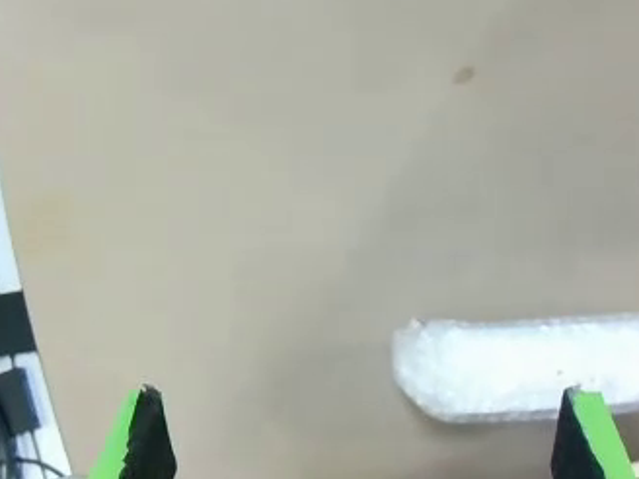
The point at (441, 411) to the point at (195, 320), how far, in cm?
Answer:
Straight line: 18.4 cm.
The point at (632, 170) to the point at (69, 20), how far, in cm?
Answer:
Straight line: 45.3 cm.
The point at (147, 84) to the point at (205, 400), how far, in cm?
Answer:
Straight line: 23.7 cm.
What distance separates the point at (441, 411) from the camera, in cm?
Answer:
About 37.5 cm.
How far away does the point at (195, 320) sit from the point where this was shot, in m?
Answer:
About 0.473 m from the camera.
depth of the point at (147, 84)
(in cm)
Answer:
I'd say 51.6 cm.
